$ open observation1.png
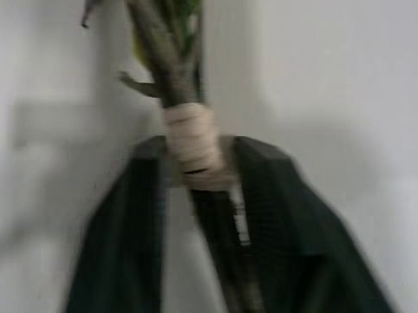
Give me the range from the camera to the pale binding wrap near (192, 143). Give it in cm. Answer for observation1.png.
about 9.3 centimetres
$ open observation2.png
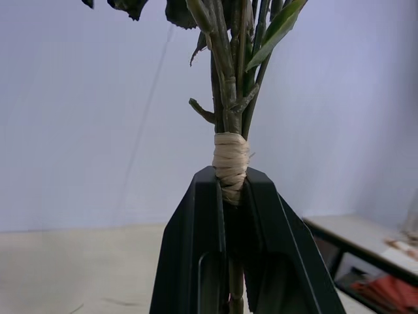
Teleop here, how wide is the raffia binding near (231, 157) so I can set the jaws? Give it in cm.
about 1.0 centimetres
